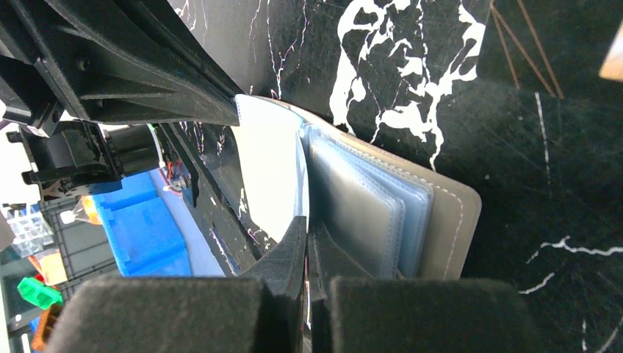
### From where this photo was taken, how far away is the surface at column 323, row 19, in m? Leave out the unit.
0.123

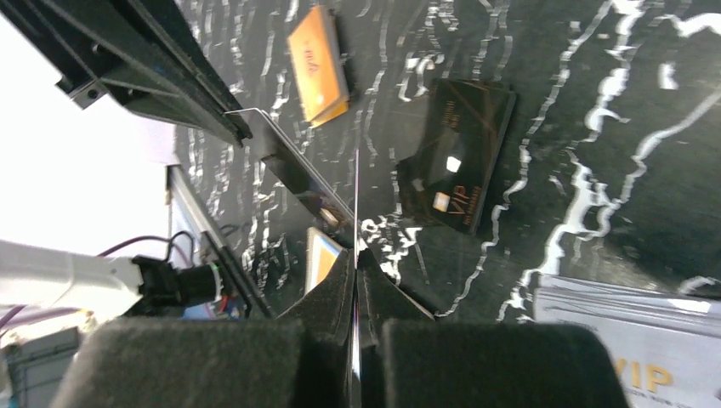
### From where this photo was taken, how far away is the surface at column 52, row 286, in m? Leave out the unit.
0.403

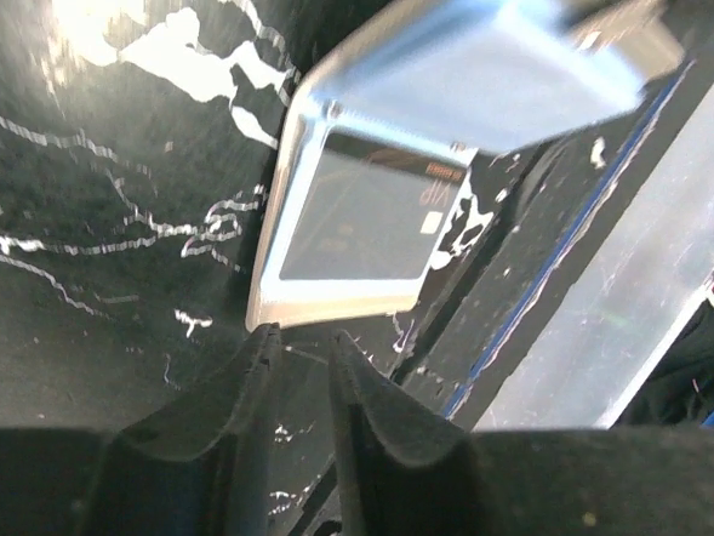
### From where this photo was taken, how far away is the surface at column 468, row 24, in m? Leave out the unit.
0.127

